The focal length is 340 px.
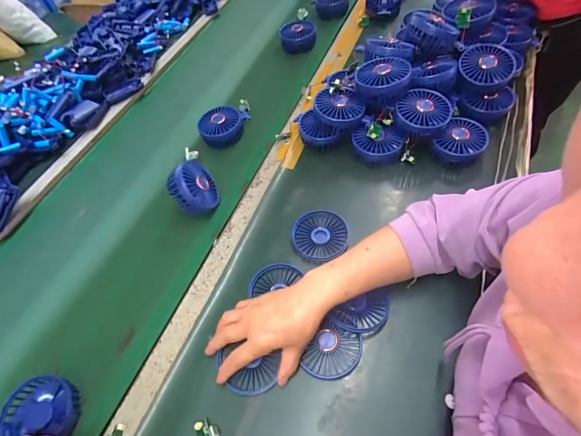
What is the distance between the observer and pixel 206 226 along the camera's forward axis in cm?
68.3

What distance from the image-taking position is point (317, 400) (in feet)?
1.33

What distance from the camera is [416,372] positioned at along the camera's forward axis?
1.359 ft

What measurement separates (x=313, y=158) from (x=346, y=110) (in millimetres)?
100

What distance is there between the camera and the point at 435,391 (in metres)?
0.40

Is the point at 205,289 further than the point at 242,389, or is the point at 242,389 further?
the point at 205,289

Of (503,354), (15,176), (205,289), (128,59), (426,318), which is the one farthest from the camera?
(128,59)

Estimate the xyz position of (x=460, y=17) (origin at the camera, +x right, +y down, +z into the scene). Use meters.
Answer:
(0.296, -0.349, 0.586)

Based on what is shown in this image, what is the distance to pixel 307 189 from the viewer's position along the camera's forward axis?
0.58 metres

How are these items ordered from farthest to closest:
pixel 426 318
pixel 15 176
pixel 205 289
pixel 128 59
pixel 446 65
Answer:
pixel 128 59
pixel 15 176
pixel 446 65
pixel 205 289
pixel 426 318

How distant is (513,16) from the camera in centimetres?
72.1

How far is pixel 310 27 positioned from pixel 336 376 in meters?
0.75

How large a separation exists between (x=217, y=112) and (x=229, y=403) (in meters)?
0.51

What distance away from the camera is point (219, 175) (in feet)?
2.20

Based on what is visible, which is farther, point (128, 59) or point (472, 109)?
point (128, 59)

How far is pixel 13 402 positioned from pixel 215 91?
2.991 feet

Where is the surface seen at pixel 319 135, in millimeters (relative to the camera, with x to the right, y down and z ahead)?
(51, -147, 604)

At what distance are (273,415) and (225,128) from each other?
485 millimetres

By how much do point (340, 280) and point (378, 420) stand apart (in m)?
0.17

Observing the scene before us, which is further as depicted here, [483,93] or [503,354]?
[483,93]

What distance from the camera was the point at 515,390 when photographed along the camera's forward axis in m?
0.24

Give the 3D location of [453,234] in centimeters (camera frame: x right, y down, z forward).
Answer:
(18.7, 1.9, 38.8)

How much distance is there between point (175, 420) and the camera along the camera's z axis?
0.41m
